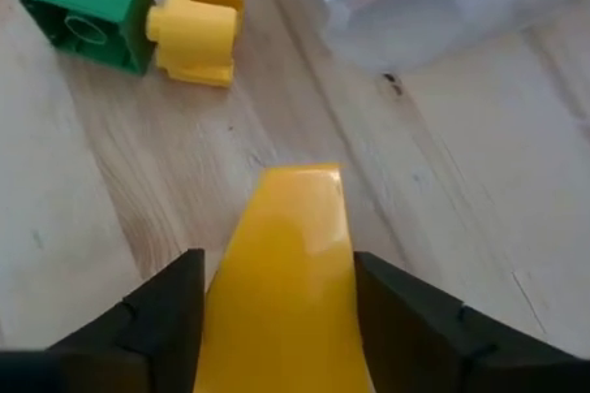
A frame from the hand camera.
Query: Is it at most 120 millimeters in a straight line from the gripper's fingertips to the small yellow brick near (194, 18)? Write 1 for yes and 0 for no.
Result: 1
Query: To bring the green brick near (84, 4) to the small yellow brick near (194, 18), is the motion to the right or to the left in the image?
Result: right
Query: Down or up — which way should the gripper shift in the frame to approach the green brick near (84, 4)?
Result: up
